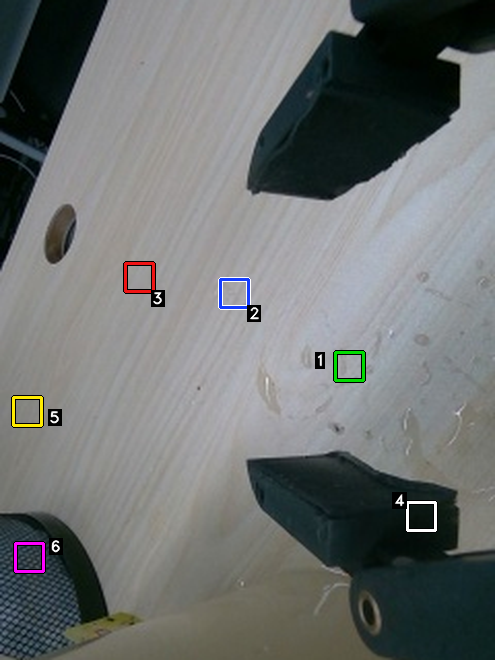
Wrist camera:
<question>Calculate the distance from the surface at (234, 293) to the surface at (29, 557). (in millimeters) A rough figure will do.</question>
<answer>about 197 millimetres</answer>
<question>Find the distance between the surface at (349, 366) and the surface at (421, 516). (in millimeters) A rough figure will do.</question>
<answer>about 121 millimetres</answer>
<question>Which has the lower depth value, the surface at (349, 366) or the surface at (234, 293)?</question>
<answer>the surface at (349, 366)</answer>
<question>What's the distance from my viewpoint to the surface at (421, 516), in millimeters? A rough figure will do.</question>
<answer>about 66 millimetres</answer>
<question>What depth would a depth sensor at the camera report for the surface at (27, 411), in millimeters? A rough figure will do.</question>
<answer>about 352 millimetres</answer>
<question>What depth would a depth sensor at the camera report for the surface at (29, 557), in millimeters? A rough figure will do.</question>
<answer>about 254 millimetres</answer>
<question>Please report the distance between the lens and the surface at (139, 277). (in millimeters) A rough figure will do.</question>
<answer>about 290 millimetres</answer>
